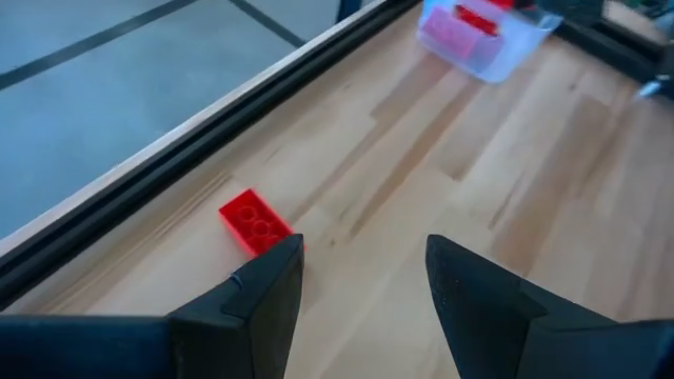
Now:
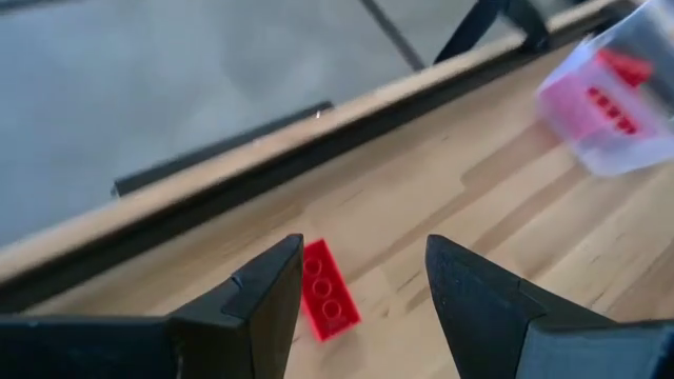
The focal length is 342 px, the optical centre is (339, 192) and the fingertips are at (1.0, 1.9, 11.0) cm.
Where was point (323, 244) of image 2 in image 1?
[253, 194]
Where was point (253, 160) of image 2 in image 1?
[162, 148]
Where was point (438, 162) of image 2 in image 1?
[346, 107]
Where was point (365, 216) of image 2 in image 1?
[291, 166]
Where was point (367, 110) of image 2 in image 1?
[265, 79]
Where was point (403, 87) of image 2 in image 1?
[297, 53]
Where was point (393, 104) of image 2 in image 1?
[291, 69]
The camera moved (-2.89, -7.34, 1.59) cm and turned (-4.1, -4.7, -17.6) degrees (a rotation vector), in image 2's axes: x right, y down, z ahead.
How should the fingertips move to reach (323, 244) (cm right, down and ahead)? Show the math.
Match in image 1: (253, 194)
Lens distortion: small
With the camera's turn undone = (253, 194) rotated by (4.1, 4.7, 17.6) degrees = (289, 148)
Disparity in y = 148 − 244 = -96 px
Pixels from centre = 148 − 192 = -44 px
Depth = (focal length × move down − pixels from centre × move ahead) ÷ disparity = (342 × (-7.34) − (-44) × 1.59) ÷ (-96) = (-2510.28 − (-69.96)) ÷ (-96) = -2440.32 ÷ (-96) = 25.4 cm
Right of the camera = (x − centre x) × depth ÷ focal length = (323 − 339) × 25.4 ÷ 342 = -1.2 cm
Down from the camera = (y − centre y) × depth ÷ focal length = (244 − 192) × 25.4 ÷ 342 = 3.9 cm
From the fingertips = (right, down, depth) − fingertips = (-1.2, 3.9, 25.4) − (1.0, 1.9, 11.0) = (-2.2, 2.0, 14.4) cm
Would closing now pinch that exact spot? no
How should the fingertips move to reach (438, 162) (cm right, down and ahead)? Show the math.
Match in image 1: (346, 107)
Lens distortion: small
With the camera's turn undone = (346, 107) rotated by (4.1, 4.7, 17.6) degrees = (404, 91)
Disparity in y = 91 − 162 = -71 px
Pixels from centre = 91 − 192 = -101 px
Depth = (focal length × move down − pixels from centre × move ahead) ÷ disparity = (342 × (-7.34) − (-101) × 1.59) ÷ (-71) = (-2510.28 − (-160.59)) ÷ (-71) = -2349.69 ÷ (-71) = 33.1 cm
Right of the camera = (x − centre x) × depth ÷ focal length = (438 − 339) × 33.1 ÷ 342 = 9.6 cm
Down from the camera = (y − centre y) × depth ÷ focal length = (162 − 192) × 33.1 ÷ 342 = -2.9 cm
From the fingertips = (right, down, depth) − fingertips = (9.6, -2.9, 33.1) − (1.0, 1.9, 11.0) = (8.6, -4.8, 22.1) cm
Would closing now pinch that exact spot? no
